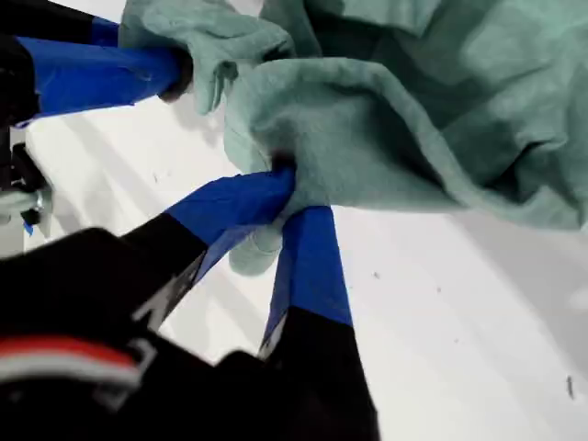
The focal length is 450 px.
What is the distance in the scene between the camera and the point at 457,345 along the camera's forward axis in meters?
0.270

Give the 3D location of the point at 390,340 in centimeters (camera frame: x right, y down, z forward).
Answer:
(6.7, 8.1, 30.3)

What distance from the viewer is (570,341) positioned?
0.228 metres

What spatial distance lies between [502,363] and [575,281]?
0.212 feet

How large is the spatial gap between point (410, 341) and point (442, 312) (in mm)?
34

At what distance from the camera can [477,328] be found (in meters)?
0.259

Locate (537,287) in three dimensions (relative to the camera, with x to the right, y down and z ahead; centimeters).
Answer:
(12.5, 3.4, 23.1)

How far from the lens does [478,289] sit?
25.3cm

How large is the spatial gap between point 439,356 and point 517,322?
5.6cm

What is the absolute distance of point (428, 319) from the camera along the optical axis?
27.9cm

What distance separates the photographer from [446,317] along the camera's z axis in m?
0.271

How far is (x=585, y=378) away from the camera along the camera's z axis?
0.228 m

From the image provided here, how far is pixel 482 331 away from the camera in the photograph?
0.844 ft

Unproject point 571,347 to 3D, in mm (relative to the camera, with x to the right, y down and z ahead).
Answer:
(140, 64, 228)

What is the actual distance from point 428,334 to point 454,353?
0.018m

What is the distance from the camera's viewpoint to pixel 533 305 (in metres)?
0.235
